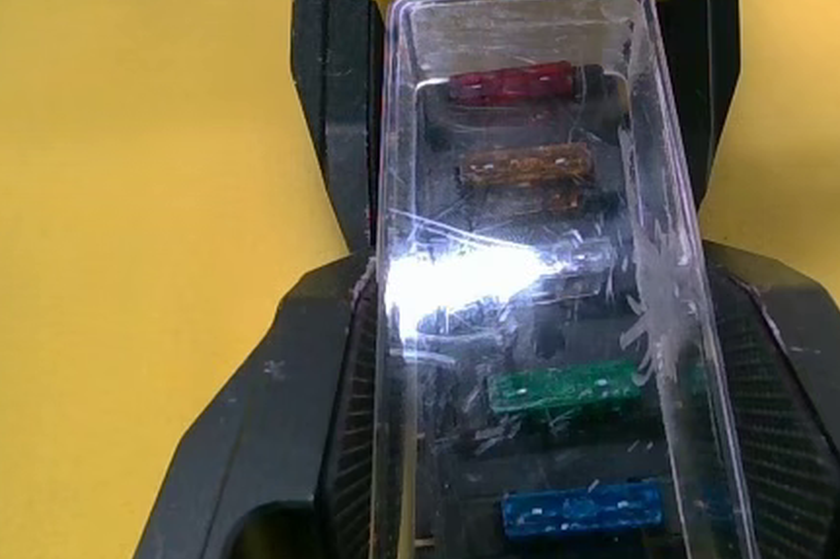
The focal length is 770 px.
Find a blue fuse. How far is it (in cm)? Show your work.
Pixel: (614, 507)
Edges: (504, 518), (661, 504)
Size in the image = sqrt((661 - 504)^2 + (518 - 504)^2) = 158 px
Actual size ≈ 1.7 cm
Distance = focal length * actual size / size in the image = 770 * 1.7 / 158 = 8.3 cm
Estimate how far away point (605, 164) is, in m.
0.106
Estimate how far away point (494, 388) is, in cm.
9.0
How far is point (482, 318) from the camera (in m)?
0.094
